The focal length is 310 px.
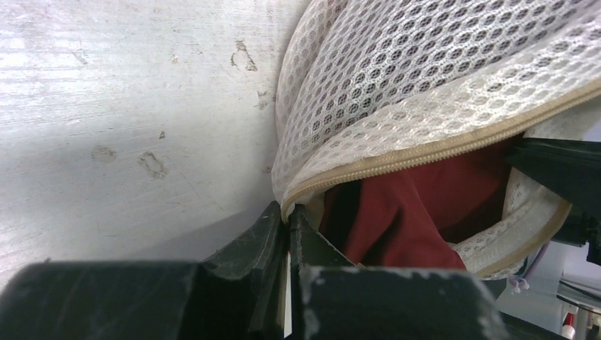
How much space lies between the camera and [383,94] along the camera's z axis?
0.326 feet

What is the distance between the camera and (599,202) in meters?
0.137

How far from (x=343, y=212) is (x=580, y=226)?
1.205 ft

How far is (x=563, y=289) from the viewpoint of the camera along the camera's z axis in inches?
24.04

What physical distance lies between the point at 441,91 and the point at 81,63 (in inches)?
4.51

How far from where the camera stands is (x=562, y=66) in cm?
8.5

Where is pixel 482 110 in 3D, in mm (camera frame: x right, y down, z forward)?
(52, -18, 86)

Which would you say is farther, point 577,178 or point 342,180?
point 577,178

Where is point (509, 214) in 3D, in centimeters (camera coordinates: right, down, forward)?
(10.7, 2.1, 15.4)

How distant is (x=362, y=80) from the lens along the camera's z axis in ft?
0.335

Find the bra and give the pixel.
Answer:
[419, 205]

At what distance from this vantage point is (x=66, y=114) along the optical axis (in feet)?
0.322

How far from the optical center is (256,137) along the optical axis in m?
0.143

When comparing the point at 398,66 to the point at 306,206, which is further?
the point at 306,206

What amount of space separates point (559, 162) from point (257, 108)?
0.434ft

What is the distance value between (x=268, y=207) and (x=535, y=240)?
0.130 meters

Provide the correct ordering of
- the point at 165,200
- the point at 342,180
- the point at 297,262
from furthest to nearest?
the point at 165,200 → the point at 342,180 → the point at 297,262

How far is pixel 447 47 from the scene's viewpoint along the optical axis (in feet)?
0.303

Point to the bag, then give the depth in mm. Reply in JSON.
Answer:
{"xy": [397, 85], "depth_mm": 97}
